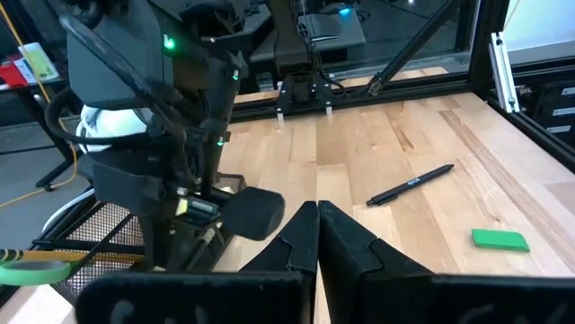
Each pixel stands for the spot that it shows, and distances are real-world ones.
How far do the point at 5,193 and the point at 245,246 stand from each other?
295.2 cm

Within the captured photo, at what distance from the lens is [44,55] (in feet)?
5.852

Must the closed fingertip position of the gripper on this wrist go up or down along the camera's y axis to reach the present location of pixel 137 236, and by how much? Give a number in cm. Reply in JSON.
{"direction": "down", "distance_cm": 5.8}

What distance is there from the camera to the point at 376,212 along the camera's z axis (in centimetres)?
37.0

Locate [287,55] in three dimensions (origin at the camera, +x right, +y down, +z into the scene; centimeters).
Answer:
(-0.4, -21.1, 55.9)

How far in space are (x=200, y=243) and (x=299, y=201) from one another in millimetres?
148

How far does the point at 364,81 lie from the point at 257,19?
1.716ft

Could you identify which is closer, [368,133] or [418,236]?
[418,236]

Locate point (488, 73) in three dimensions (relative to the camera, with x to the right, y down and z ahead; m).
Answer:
(0.387, -0.178, 0.562)

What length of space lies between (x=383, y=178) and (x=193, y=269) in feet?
0.914

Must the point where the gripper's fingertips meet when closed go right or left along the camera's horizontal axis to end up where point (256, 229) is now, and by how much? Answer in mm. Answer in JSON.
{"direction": "left", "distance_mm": 37}

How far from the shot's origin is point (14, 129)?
11.889 feet

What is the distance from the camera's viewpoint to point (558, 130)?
2.010 ft

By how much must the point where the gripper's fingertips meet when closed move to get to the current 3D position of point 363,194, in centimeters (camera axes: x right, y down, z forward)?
(9.1, 2.2, 29.2)

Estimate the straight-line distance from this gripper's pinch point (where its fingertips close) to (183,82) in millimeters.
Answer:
143

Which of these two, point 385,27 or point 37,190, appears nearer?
point 37,190

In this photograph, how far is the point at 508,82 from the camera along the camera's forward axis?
20.26 inches

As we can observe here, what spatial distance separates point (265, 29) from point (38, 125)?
13.118 feet

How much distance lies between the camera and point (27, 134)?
338.6 centimetres

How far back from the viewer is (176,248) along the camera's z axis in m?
0.266

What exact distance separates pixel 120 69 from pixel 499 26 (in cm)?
63.0

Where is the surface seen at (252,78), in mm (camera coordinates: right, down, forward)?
(-119, -276, 932)

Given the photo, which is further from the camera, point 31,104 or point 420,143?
point 31,104

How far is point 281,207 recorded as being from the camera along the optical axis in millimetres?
250

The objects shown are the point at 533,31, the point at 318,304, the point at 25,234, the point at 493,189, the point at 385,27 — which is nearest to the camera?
the point at 318,304

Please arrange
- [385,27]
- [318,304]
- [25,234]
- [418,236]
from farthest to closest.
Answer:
[385,27], [25,234], [418,236], [318,304]

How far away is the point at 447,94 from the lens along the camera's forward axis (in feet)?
1.977
